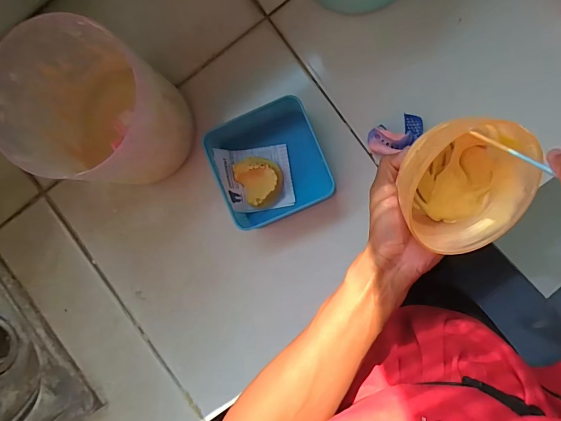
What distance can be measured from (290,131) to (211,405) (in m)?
0.39

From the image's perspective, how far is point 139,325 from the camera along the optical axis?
53.7 cm

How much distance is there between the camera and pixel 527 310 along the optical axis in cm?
149.9

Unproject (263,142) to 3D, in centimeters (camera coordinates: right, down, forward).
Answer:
(-2.0, -9.0, 49.3)

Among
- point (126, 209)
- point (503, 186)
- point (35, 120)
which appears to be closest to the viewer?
point (503, 186)

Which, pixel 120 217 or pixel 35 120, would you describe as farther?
pixel 120 217

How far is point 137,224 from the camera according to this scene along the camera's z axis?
529mm

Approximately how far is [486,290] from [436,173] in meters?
1.52

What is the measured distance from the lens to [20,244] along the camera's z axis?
22.19 inches

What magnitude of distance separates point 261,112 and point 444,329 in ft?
1.08

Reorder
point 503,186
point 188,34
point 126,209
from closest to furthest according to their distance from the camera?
point 503,186 < point 126,209 < point 188,34

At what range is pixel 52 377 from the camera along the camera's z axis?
0.57 metres

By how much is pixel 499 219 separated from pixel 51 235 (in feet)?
1.90

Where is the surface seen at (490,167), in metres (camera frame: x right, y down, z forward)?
(0.203, -0.042, 0.337)

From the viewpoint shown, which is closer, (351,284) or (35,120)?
(351,284)

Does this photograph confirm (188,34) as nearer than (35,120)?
No

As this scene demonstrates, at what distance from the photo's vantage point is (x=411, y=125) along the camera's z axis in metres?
0.46

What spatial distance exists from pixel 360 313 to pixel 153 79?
327mm

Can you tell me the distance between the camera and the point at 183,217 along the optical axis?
1.738 feet

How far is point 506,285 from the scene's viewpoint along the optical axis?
153.2 centimetres

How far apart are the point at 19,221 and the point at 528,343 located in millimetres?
1849

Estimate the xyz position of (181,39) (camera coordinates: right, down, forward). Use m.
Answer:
(-0.145, -0.255, 0.575)

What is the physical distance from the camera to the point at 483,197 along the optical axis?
34.2 cm
